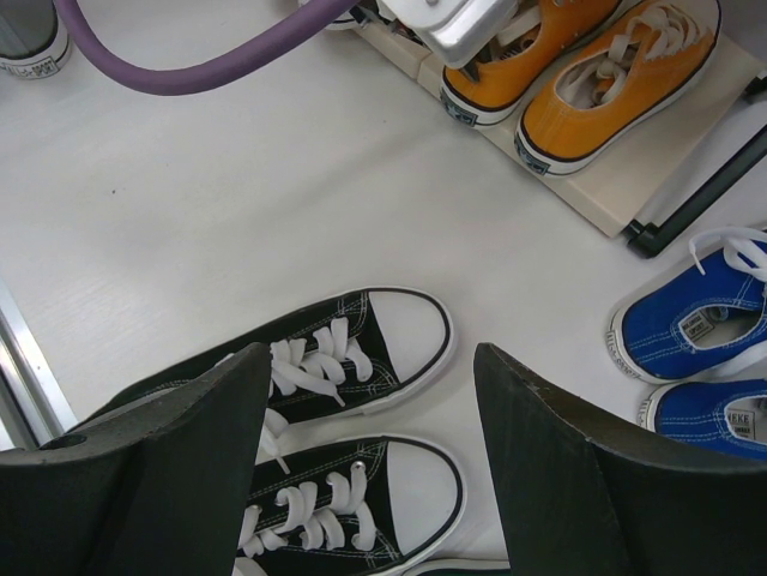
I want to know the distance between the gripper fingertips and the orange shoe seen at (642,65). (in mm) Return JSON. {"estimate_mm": 344}
